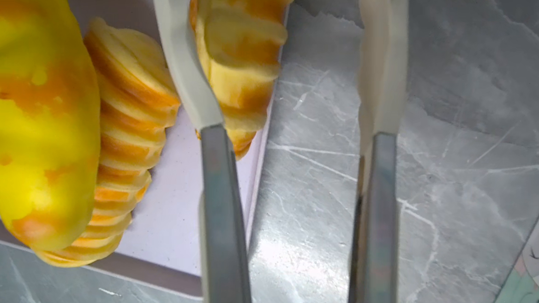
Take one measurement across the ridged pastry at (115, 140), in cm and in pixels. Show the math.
True size ≈ 13.4 cm
Opposite edges: (88, 263), (140, 33)
Size in the image = sqrt((140 - 88)^2 + (263 - 33)^2) = 236 px
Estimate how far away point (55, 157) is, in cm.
12.5
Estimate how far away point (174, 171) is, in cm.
20.3
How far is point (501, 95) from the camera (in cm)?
17.1
